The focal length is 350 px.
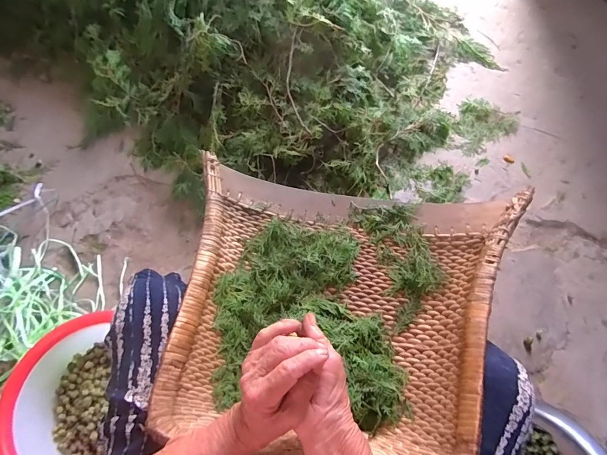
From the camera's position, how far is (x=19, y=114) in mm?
1161

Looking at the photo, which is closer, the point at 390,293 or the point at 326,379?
the point at 326,379

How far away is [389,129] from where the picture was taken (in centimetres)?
100.5

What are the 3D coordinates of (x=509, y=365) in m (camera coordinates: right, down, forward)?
(0.258, 0.173, 0.403)

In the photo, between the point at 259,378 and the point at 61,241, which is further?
the point at 61,241

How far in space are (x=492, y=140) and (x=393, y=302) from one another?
2.540ft

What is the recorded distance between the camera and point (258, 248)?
0.593m

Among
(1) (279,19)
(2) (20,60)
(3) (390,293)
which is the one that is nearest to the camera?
(3) (390,293)

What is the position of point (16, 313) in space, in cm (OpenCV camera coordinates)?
(-68.9, 21.3, 88.5)

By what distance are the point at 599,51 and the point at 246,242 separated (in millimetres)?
1394

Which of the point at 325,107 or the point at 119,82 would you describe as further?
the point at 119,82

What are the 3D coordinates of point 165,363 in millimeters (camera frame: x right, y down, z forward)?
(-167, 168, 429)

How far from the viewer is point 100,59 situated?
1.074 meters

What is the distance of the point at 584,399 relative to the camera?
752 mm

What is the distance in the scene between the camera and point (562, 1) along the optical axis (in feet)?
4.033

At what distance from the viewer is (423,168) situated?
3.344 feet

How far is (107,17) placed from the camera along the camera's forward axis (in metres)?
1.091

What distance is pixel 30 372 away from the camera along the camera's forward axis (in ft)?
2.493

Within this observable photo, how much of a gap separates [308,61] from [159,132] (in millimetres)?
483

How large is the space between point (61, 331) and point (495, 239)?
902 mm

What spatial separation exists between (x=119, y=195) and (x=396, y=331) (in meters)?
0.903

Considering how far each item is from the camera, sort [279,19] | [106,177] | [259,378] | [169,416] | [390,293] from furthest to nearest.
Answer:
[106,177]
[279,19]
[390,293]
[169,416]
[259,378]
